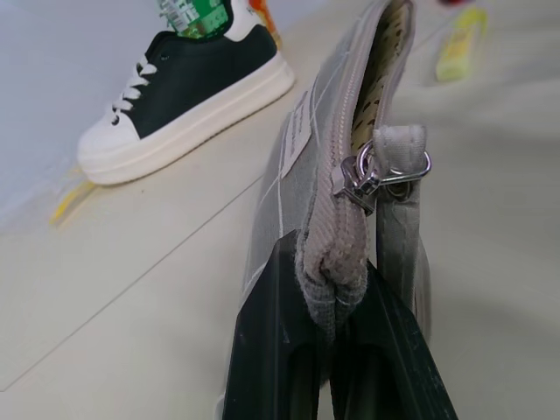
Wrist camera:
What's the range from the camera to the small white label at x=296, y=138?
It's 5.4 in away.
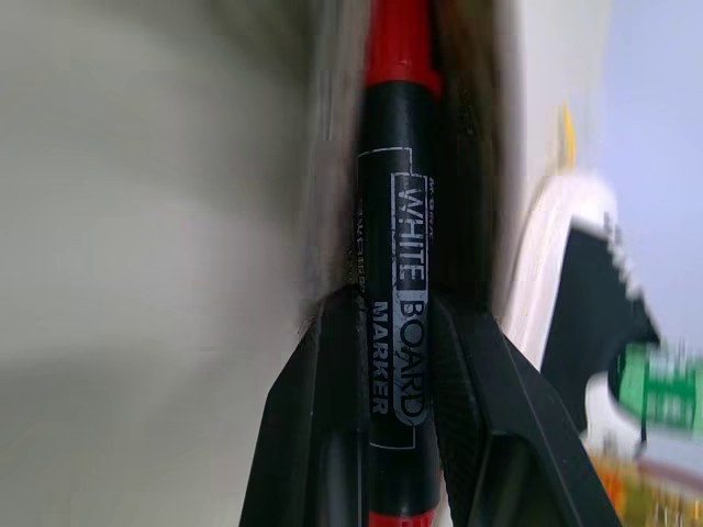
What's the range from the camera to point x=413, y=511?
It's 3.7 in away.
